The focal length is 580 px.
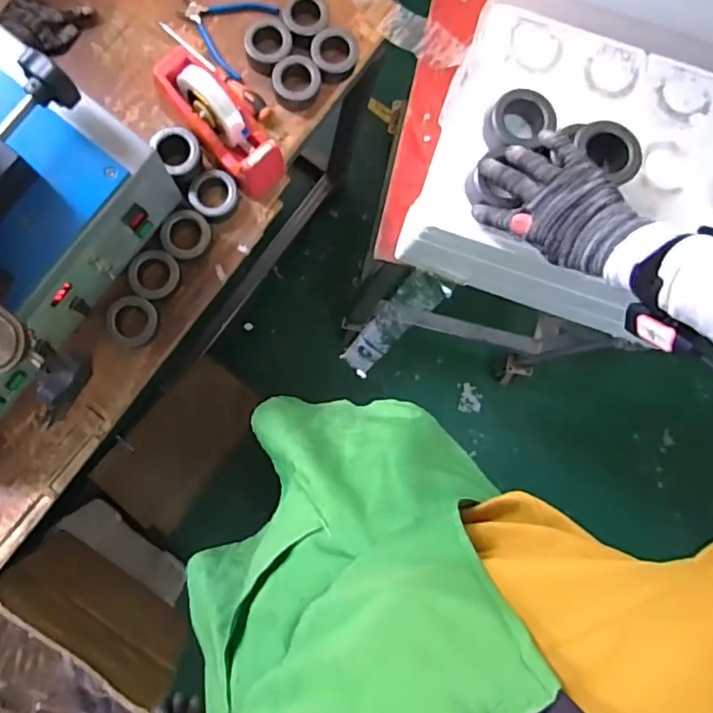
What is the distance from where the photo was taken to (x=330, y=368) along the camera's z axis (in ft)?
4.876

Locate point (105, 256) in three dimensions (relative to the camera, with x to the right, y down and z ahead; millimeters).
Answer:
(-310, -123, 670)

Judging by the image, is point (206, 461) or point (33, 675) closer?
point (33, 675)

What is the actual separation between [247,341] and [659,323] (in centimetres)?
103.3

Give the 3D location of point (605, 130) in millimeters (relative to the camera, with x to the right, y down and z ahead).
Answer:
(240, -226, 590)

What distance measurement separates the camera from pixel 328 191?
1422 mm

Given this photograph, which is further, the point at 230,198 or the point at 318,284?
the point at 318,284

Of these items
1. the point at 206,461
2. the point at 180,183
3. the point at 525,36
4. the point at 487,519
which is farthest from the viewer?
the point at 206,461

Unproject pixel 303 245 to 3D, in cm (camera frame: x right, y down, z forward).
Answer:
(-14.7, -29.4, 148.1)

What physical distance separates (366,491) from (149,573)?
2.753 feet

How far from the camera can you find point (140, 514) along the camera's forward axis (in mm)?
1318

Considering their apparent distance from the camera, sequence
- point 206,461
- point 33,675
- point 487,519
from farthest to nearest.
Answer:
point 206,461 → point 33,675 → point 487,519

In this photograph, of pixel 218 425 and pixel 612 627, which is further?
pixel 218 425

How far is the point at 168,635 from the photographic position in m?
0.927

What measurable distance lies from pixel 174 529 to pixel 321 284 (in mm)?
699

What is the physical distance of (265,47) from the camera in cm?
81.3

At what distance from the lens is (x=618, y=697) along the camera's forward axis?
0.715ft

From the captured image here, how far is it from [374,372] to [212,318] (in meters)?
0.424

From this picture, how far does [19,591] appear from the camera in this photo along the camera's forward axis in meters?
0.754

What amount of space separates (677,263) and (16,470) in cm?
78.4

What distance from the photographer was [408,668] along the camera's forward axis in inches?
10.55

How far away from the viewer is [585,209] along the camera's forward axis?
1.802 feet

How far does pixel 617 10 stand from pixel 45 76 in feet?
2.104
